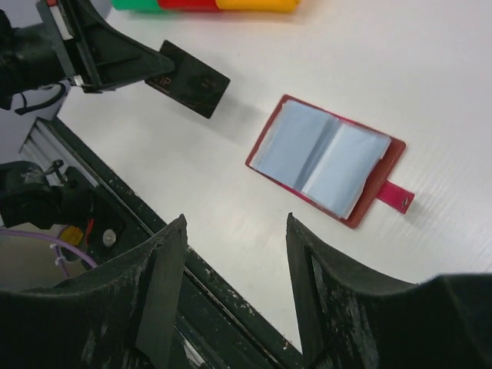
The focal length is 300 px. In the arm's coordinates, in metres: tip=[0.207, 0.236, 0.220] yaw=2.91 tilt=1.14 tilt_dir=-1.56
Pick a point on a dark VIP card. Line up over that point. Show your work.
Dark VIP card: at (195, 84)
Going straight down, the gripper lands at: (332, 239)
Error right in the image ≈ -0.123 m
Error up in the image ≈ 0.176 m
Image right, in the arm's axes = (cos(yaw), sin(yaw)) = (cos(2.91), sin(2.91)) = (-0.973, 0.230)
Image up, in the arm's axes = (-sin(yaw), cos(yaw)) = (-0.230, -0.973)
Move = error right · image right + error up · image up = -0.123 · (-0.973, 0.230) + 0.176 · (-0.230, -0.973) = (0.079, -0.200) m
Target = tip + move = (0.207, 0.236) + (0.079, -0.200) = (0.286, 0.036) m
Length of the move = √(0.079² + (-0.200)²) = 0.215 m
Lined up before moving (within 0.02 m)? 0.215 ≥ 0.02, so no
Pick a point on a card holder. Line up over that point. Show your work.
Card holder: at (332, 161)
Going straight down, the gripper lands at: (332, 239)
Error right in the image ≈ 0.010 m
Error up in the image ≈ 0.084 m
Image right, in the arm's axes = (cos(yaw), sin(yaw)) = (cos(2.91), sin(2.91)) = (-0.973, 0.230)
Image up, in the arm's axes = (-sin(yaw), cos(yaw)) = (-0.230, -0.973)
Move = error right · image right + error up · image up = 0.010 · (-0.973, 0.230) + 0.084 · (-0.230, -0.973) = (-0.029, -0.079) m
Target = tip + move = (0.207, 0.236) + (-0.029, -0.079) = (0.178, 0.157) m
Length of the move = √((-0.029)² + (-0.079)²) = 0.084 m
Lined up before moving (within 0.02 m)? 0.084 ≥ 0.02, so no
